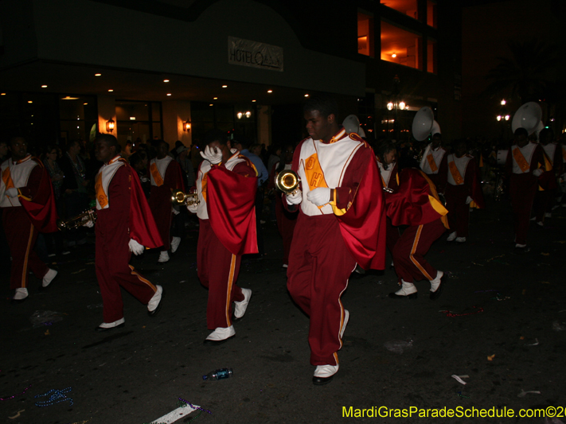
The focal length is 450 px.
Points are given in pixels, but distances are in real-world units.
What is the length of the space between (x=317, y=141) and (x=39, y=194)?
410cm

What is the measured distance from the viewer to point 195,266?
750 cm

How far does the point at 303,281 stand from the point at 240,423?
119 centimetres

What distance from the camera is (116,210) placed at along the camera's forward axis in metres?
4.68

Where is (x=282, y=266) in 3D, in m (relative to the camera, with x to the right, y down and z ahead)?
(-0.01, 0.91, 7.40)

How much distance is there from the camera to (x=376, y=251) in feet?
12.2

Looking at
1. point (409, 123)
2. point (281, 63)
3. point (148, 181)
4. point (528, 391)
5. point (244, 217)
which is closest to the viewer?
point (528, 391)

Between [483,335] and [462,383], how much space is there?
1.10 m

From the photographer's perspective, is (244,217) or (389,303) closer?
(244,217)

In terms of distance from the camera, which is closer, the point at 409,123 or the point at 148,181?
the point at 148,181

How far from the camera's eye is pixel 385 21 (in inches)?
1139

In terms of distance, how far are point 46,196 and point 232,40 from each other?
11.7 m

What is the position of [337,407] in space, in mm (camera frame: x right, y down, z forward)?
(400, 1426, 3269)

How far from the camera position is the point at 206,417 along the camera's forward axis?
125 inches

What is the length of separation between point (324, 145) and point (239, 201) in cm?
115

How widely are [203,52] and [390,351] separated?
1320 centimetres

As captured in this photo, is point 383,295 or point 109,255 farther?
point 383,295

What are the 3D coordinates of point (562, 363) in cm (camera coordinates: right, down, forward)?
(238, 129, 385)

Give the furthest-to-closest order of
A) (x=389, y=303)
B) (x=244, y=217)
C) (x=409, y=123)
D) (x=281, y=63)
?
(x=409, y=123), (x=281, y=63), (x=389, y=303), (x=244, y=217)

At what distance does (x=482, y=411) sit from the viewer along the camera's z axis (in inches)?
125

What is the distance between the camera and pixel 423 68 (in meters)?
33.0

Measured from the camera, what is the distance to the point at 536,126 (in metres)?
11.1

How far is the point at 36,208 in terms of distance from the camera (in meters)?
5.86
